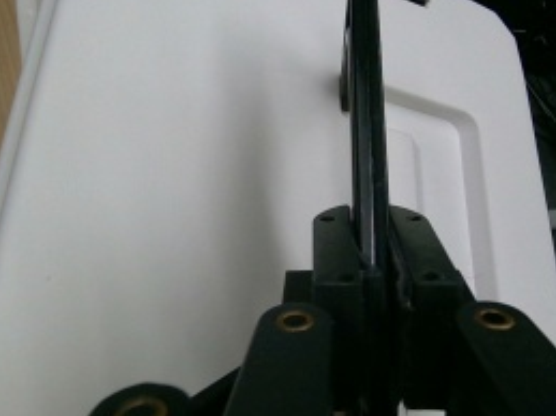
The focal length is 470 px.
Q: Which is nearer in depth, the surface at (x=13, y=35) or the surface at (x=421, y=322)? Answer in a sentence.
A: In this photo, of the surface at (x=13, y=35) and the surface at (x=421, y=322), the one closer to the camera is the surface at (x=421, y=322).
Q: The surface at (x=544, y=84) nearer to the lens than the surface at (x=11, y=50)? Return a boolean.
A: False
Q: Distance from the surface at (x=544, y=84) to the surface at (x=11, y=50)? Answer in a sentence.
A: The direct distance between the surface at (x=11, y=50) and the surface at (x=544, y=84) works out to 193.8 cm.
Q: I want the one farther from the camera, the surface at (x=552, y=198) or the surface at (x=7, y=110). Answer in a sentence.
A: Of the surface at (x=552, y=198) and the surface at (x=7, y=110), the one sitting further away is the surface at (x=552, y=198).
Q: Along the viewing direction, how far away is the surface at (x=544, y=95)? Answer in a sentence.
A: Looking through the camera, the surface at (x=544, y=95) is about 173.5 cm away.
